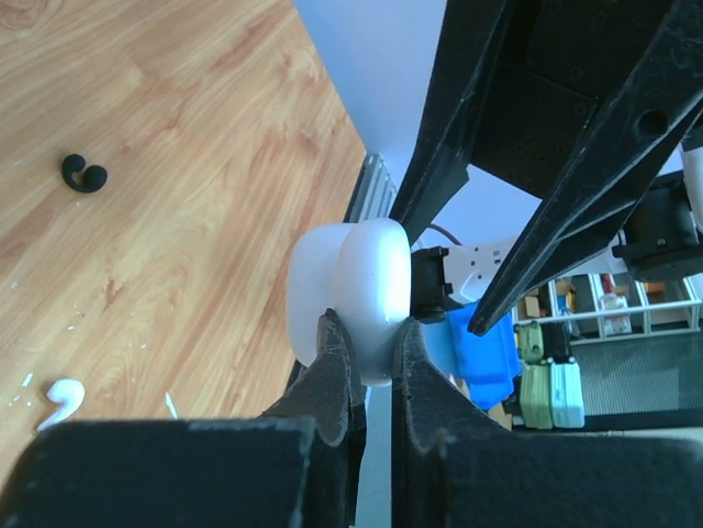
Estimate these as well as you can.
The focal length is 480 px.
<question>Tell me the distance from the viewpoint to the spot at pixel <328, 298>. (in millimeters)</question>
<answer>Estimated at 153 millimeters.</answer>
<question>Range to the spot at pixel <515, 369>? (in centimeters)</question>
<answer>106.2 centimeters, roughly.</answer>
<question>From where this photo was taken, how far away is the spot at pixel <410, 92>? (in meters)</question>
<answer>About 0.762 meters from the camera.</answer>
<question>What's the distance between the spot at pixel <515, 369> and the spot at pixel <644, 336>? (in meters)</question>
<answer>It comes to 3.706 meters.</answer>
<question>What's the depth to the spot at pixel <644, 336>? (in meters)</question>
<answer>4.006 meters.</answer>
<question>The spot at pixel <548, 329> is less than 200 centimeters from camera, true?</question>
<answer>No.</answer>
